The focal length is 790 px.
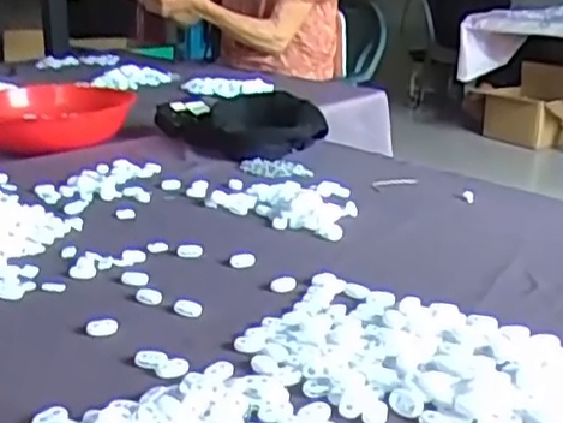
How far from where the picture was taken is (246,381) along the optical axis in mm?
521

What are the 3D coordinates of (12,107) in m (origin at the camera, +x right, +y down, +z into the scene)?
(-0.389, -0.150, 1.142)

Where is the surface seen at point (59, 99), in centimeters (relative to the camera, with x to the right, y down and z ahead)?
(-33.5, -16.9, 119.2)

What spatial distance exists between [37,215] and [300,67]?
3.348 feet

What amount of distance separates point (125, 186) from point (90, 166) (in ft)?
0.274

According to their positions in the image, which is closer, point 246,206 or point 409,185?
point 246,206

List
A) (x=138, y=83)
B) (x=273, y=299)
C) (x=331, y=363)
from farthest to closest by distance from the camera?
(x=138, y=83) > (x=273, y=299) > (x=331, y=363)

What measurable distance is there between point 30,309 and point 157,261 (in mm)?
131

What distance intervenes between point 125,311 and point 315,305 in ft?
0.492

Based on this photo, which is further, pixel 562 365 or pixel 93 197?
pixel 93 197

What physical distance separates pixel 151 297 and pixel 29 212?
227mm

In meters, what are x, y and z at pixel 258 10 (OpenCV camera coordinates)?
(-0.050, -0.439, 1.730)

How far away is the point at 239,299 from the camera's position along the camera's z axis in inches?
25.62

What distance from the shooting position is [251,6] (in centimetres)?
174.1

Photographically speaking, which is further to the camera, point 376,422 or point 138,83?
point 138,83

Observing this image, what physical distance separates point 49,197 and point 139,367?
387 millimetres

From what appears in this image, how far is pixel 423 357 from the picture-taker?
0.556 m

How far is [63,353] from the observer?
0.566 m

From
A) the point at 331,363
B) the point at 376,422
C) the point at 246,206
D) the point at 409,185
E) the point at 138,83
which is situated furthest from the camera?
the point at 138,83

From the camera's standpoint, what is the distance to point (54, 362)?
55.7 cm

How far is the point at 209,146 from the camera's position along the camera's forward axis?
3.486 ft

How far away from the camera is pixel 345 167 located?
1131 millimetres

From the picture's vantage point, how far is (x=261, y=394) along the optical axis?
50.8 cm
